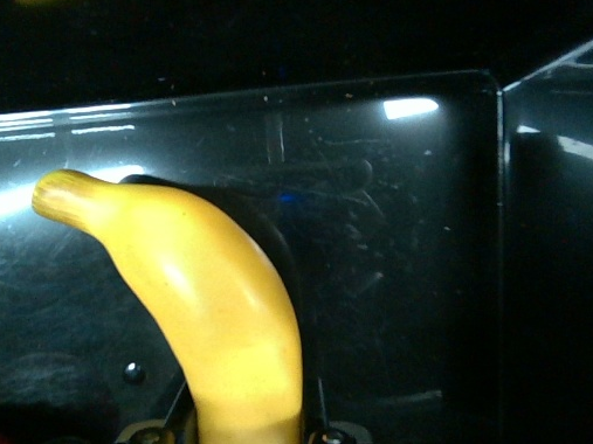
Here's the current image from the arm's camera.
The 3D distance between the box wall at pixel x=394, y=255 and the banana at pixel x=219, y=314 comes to 77 millimeters.
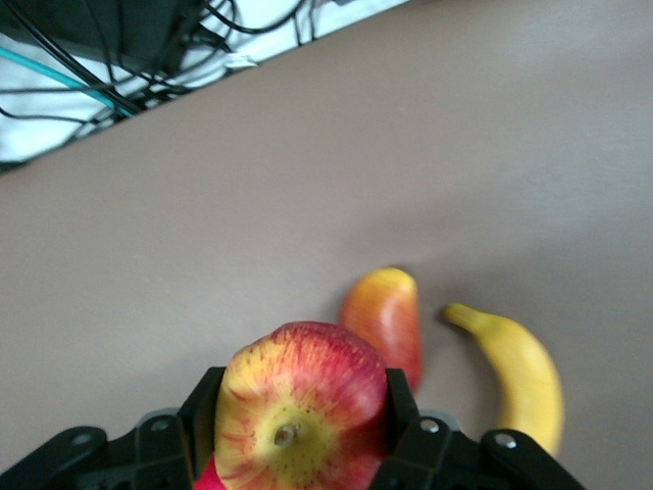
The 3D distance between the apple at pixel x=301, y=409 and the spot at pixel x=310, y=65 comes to 316 millimeters.
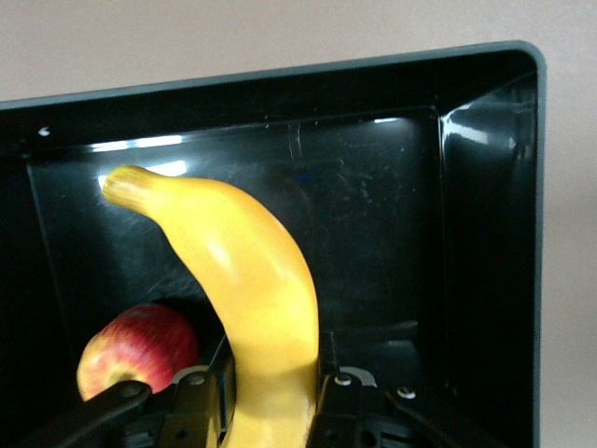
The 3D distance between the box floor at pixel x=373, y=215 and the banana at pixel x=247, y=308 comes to 158 millimeters.
